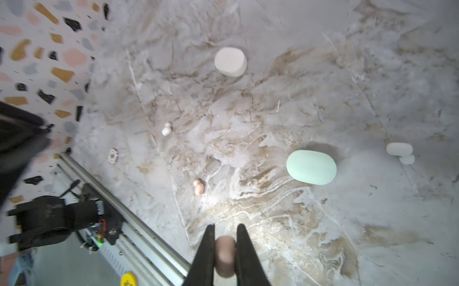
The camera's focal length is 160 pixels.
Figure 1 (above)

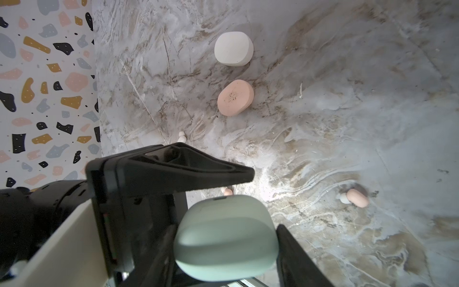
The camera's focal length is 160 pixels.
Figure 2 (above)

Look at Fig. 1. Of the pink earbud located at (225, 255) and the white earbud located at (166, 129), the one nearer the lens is the pink earbud.
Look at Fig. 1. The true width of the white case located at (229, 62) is 0.06 m.
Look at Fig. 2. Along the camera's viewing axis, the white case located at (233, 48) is 0.23 m out.
